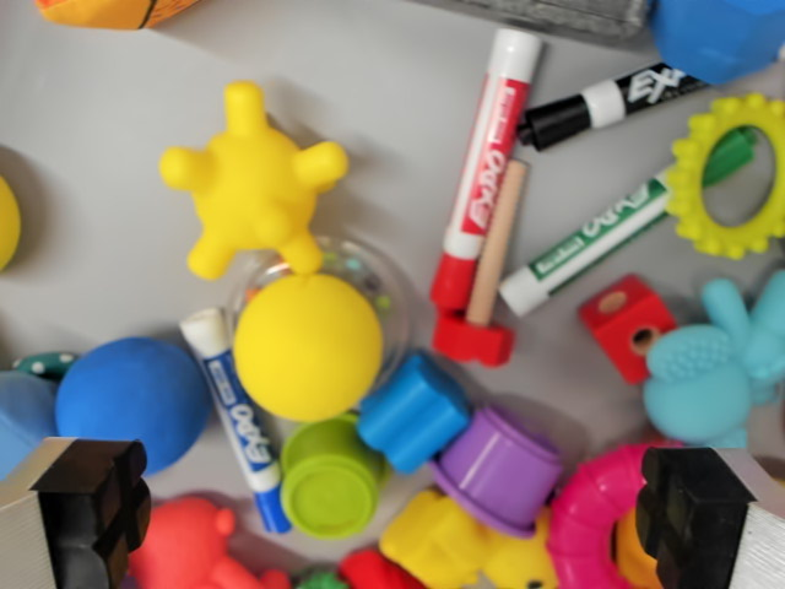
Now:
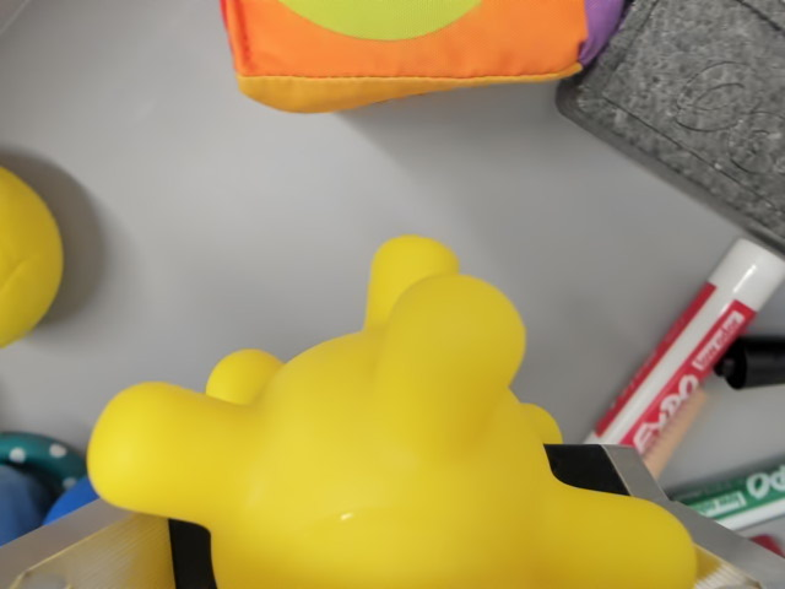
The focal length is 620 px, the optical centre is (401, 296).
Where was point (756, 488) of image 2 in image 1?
[589, 230]
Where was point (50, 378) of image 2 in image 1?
[43, 306]
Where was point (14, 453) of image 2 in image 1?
[35, 366]
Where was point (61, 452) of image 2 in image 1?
[68, 358]
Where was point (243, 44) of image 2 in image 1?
out of view
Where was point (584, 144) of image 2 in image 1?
out of view
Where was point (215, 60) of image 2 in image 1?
[69, 28]
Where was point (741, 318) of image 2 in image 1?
[513, 91]
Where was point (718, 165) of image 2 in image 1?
out of view
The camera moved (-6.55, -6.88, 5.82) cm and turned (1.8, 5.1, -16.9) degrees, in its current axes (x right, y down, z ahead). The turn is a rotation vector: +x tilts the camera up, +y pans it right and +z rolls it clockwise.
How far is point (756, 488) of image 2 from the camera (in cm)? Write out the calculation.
Same point in image 1: (589, 230)
Lens distortion: small
Without the rotation = (589, 230) rotated by (-1.8, -5.1, 16.9) degrees = (539, 299)
Disparity in x = 539 − 756 = -217 px
Pixels from centre = 539 − 401 = 138 px
Depth = (focal length × move right − pixels from centre × move ahead) / disparity = (620 × (-6.55) − 138 × 5.82) / (-217) = (-4061 − 803.16) / (-217) = -4864.16 / (-217) = 22.4 cm
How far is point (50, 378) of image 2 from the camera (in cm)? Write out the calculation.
Same point in image 1: (43, 306)
Lens distortion: small
Without the rotation = (43, 306) rotated by (-1.8, -5.1, 16.9) degrees = (-23, 208)
Disparity in y = 208 − 378 = -170 px
Pixels from centre = 208 − 296 = -88 px
Depth = (focal length × move down − pixels from centre × move ahead) / disparity = (620 × (-6.88) − (-88) × 5.82) / (-170) = (-4265.6 − (-512.16)) / (-170) = -3753.44 / (-170) = 22.1 cm
